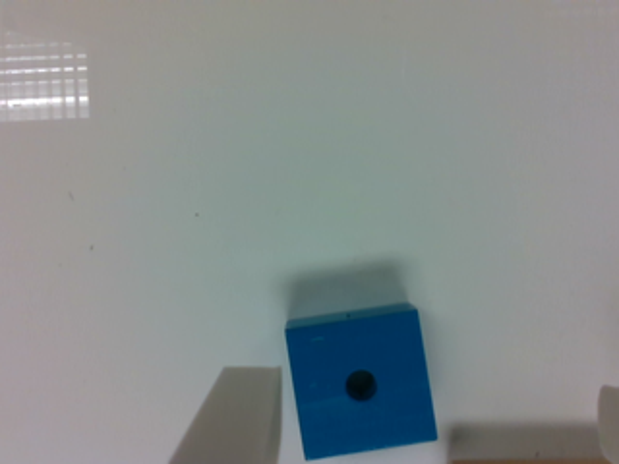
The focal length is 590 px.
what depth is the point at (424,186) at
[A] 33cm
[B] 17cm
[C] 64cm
[A] 33cm
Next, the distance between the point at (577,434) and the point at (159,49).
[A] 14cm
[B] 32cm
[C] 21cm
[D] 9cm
[B] 32cm
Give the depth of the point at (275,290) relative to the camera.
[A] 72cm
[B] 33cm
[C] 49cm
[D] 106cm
[B] 33cm
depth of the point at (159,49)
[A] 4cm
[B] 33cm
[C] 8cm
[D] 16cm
[B] 33cm
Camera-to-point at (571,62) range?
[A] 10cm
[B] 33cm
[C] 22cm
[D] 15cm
[B] 33cm
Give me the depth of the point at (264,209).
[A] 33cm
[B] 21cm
[A] 33cm
